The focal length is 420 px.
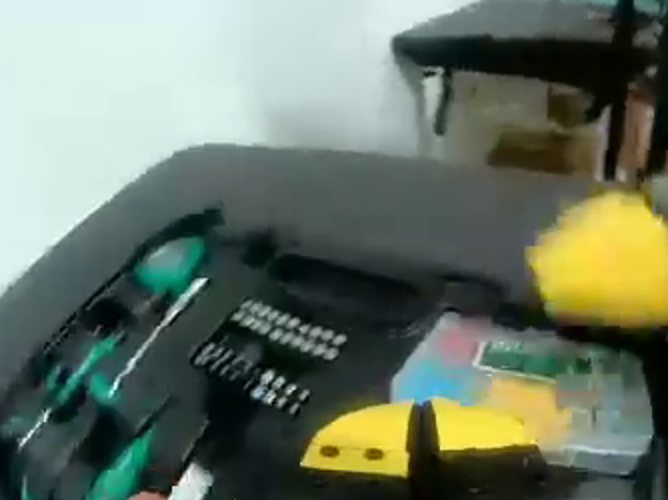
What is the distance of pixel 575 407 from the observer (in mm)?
151

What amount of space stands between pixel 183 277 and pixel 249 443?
0.485 feet

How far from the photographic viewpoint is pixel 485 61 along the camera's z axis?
0.906m

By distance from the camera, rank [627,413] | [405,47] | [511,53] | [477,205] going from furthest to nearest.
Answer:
1. [405,47]
2. [511,53]
3. [477,205]
4. [627,413]

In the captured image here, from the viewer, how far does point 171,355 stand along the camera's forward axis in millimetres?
246

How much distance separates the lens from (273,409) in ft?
0.665

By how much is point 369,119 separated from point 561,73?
1.602ft

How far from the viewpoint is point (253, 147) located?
0.544 meters

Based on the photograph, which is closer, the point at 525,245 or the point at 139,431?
the point at 139,431

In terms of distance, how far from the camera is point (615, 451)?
12.9 cm

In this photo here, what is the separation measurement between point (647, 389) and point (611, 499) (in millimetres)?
57

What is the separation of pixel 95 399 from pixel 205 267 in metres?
0.129

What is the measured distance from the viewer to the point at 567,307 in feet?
0.418

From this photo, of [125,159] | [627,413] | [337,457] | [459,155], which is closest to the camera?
[337,457]

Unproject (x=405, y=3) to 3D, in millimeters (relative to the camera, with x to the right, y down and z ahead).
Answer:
(167, -679, 1012)

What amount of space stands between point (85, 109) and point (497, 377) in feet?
1.873

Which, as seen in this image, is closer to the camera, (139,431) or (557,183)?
(139,431)

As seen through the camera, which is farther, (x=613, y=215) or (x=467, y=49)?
(x=467, y=49)

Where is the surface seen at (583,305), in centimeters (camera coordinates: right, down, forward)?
(8.3, 2.0, 12.4)

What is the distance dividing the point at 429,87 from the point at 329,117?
0.406 metres

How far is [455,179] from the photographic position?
365 millimetres

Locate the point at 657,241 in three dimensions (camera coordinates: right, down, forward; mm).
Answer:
(101, -1, 105)

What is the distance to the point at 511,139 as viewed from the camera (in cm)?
164.2
